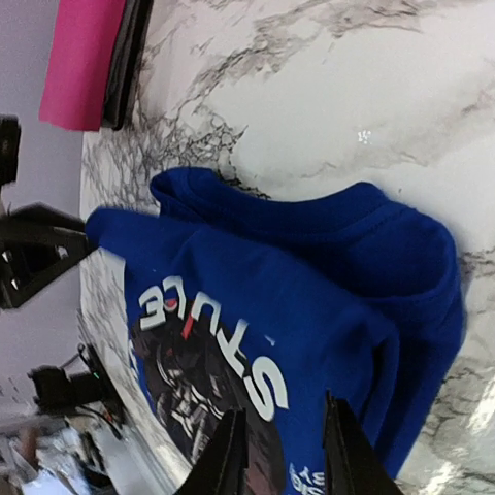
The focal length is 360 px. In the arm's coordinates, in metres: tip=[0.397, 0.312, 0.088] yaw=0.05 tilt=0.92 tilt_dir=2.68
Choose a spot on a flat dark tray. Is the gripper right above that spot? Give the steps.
Flat dark tray: pixel (130, 57)
Spot straight below the gripper: (353, 386)
Gap right in the image ≈ -0.312 m
Gap up in the image ≈ 0.257 m
Image right, in the arm's axes = (cos(yaw), sin(yaw)) = (cos(0.05), sin(0.05)) = (0.999, 0.050)
Image up, in the arm's axes = (-sin(yaw), cos(yaw)) = (-0.050, 0.999)
Move = gap right × image right + gap up × image up = -0.312 × (0.999, 0.050) + 0.257 × (-0.050, 0.999) = (-0.325, 0.241) m
Target = tip + move = (0.397, 0.312) + (-0.325, 0.241) = (0.072, 0.553) m
Length of the move = √((-0.325)² + 0.241²) = 0.405 m
Lined up (within 0.02 m)? 0.405 ≥ 0.02, so no
